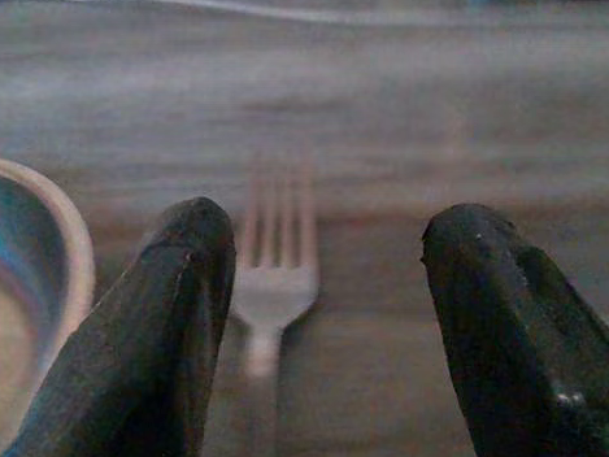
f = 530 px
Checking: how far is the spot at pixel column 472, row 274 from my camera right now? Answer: roughly 0.080 m
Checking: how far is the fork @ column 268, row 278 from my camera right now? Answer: roughly 0.144 m
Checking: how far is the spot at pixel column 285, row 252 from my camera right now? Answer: roughly 0.152 m
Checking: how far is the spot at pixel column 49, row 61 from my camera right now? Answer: roughly 0.250 m
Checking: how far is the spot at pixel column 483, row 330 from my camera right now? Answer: roughly 0.076 m
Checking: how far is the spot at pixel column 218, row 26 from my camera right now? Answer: roughly 0.265 m
